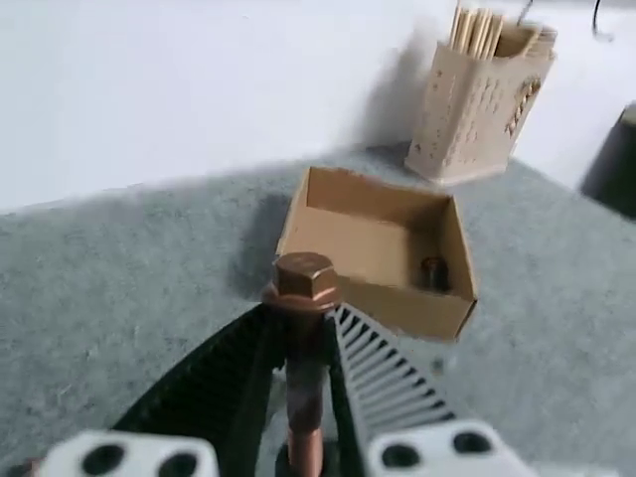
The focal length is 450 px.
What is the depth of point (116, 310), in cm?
33.8
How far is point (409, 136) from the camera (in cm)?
63.8
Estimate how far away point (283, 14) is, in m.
0.434
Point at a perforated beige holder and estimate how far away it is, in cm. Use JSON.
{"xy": [478, 99], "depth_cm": 47.9}
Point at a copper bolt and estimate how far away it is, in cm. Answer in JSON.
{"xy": [303, 292], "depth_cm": 11.5}
